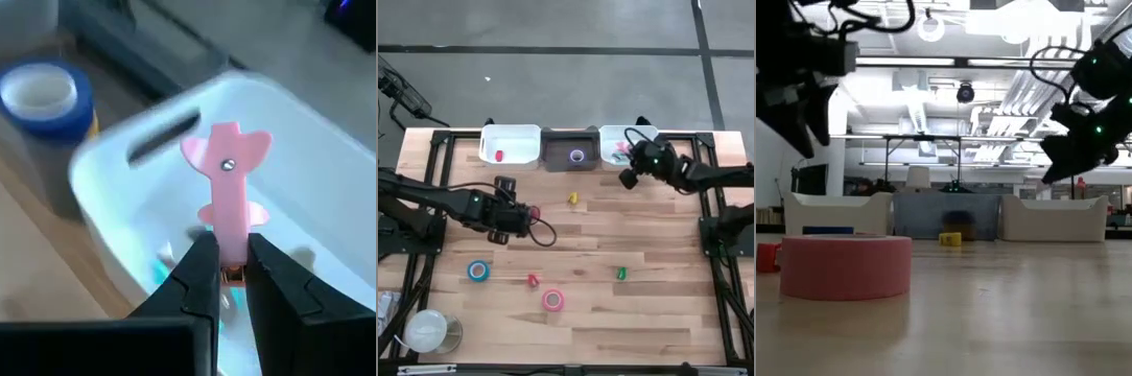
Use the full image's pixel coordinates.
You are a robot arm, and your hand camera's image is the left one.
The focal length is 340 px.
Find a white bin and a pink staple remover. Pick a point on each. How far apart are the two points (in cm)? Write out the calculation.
White bin: at (353, 199), depth ≈ 20.7 cm
Pink staple remover: at (226, 178), depth ≈ 10.9 cm
Difference across the image ≈ 8.5 cm
Depth difference = 20.7 - 10.9 = 9.8 cm
Total distance = sqrt(difference across the image^2 + depth difference^2) = sqrt(8.5^2 + 9.8^2) = 13.0 cm
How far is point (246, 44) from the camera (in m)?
2.16
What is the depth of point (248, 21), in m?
2.35
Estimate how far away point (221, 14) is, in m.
2.33
